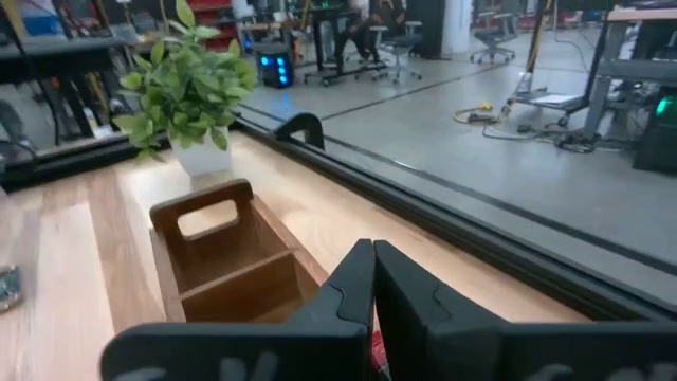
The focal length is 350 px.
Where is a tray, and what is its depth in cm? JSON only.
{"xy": [227, 259], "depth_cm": 26.0}
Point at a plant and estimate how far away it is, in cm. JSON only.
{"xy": [185, 95], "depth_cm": 36.0}
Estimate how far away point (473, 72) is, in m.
4.411
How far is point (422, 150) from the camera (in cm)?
256.6
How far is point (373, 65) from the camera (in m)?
4.670
